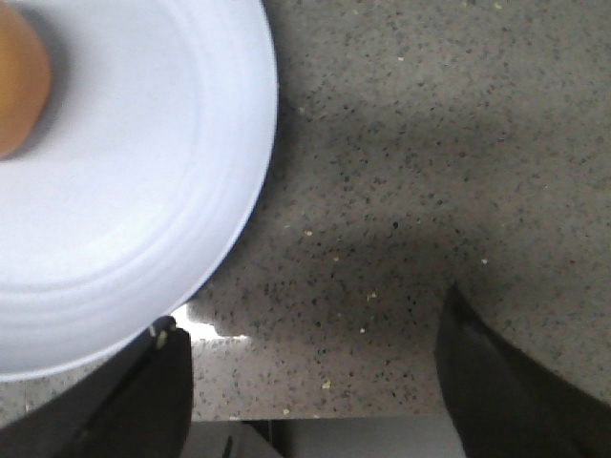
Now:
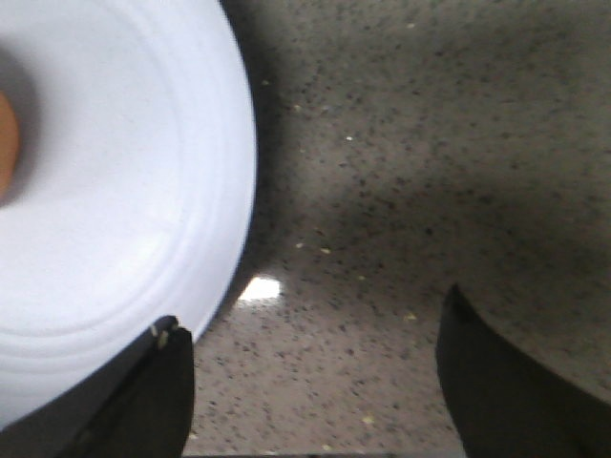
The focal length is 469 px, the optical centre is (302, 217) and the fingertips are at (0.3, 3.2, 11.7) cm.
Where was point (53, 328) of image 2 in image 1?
[38, 284]
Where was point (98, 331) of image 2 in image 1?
[83, 290]
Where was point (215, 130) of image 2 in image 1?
[233, 117]
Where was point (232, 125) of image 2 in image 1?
[252, 114]
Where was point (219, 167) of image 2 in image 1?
[232, 149]
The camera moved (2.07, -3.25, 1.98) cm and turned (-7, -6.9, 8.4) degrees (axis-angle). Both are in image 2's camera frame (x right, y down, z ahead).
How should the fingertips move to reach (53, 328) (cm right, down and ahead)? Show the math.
In image 1: (38, 284)
Lens distortion: small
Corrected for the turn = (38, 284) rotated by (7, 6.9, -8.4) degrees = (118, 255)
Shift in y = 255 - 328 = -73 px
Pixels from centre = 255 - 217 = 38 px
Depth = (focal length * move down - pixels from centre * move ahead) / shift = (469 * (-3.25) - 38 * 1.98) / (-73) = (-1524.25 - 75.24) / (-73) = -1599.49 / (-73) = 21.9 cm
Right of the camera ≈ -11.5 cm
Down from the camera ≈ 5.1 cm
Offset = (right, down, depth) - fingertips = (-11.5, 5.1, 21.9) - (0.3, 3.2, 11.7) = (-11.8, 1.9, 10.2) cm
Between the fingers? no
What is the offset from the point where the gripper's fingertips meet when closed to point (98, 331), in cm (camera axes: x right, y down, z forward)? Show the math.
In image 1: (83, 290)
Lens distortion: small
Corrected for the turn = (83, 290) rotated by (7, 6.9, -8.4) degrees = (159, 256)
Shift in y = 256 - 331 = -75 px
Pixels from centre = 256 - 217 = 39 px
Depth = (focal length * move down - pixels from centre * move ahead) / shift = (469 * (-3.25) - 39 * 1.98) / (-75) = (-1524.25 - 77.22) / (-75) = -1601.47 / (-75) = 21.4 cm
Right of the camera = (x - centre x) * depth / focal length = (98 - 302) * 21.4 / 469 = -9.3 cm
Down from the camera = (y - centre y) * depth / focal length = (331 - 217) * 21.4 / 469 = 5.2 cm
Offset = (right, down, depth) - fingertips = (-9.3, 5.2, 21.4) - (0.3, 3.2, 11.7) = (-9.6, 2.0, 9.7) cm
Between the fingers? no
